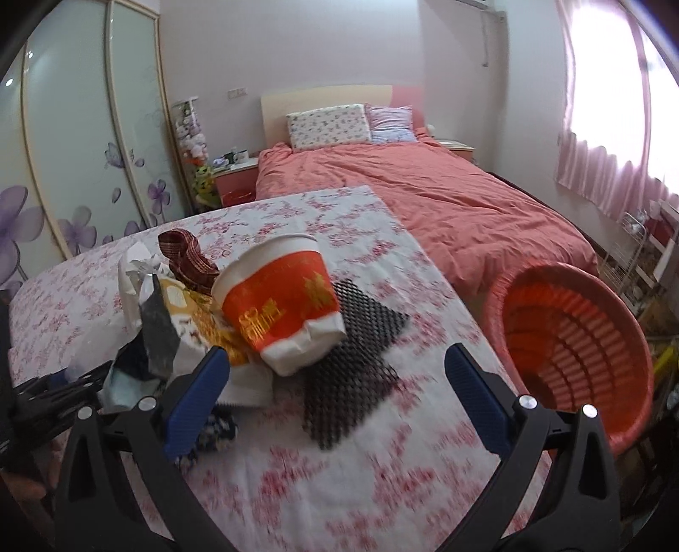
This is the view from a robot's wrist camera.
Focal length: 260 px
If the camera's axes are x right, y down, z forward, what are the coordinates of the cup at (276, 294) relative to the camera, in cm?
[-4.0, 1.1, 17.0]
